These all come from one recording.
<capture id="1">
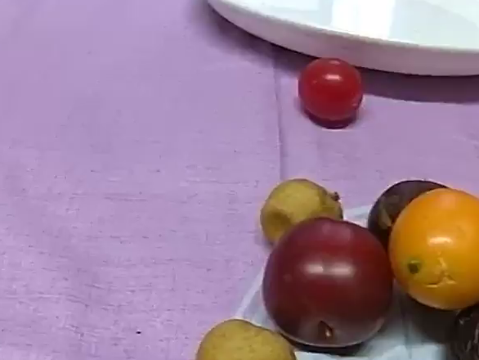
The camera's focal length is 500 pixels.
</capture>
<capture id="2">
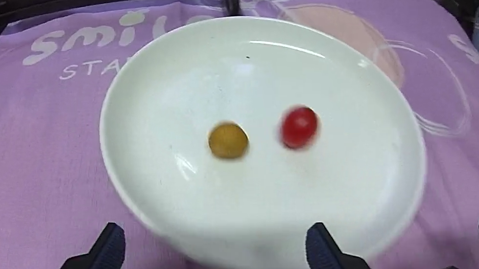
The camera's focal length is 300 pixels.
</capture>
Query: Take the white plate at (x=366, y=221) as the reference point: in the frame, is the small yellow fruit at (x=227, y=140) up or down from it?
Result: Up.
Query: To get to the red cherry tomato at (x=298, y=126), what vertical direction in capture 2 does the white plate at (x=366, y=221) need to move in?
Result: Up.
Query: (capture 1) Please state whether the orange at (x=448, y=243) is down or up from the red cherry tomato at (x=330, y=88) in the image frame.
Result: Down.
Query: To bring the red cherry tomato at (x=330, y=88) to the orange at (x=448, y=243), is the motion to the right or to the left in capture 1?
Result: Right.
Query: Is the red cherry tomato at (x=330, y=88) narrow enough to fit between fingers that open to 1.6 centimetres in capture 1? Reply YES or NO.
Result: NO.
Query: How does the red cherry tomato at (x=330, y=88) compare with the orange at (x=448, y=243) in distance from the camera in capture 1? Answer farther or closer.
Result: Farther.
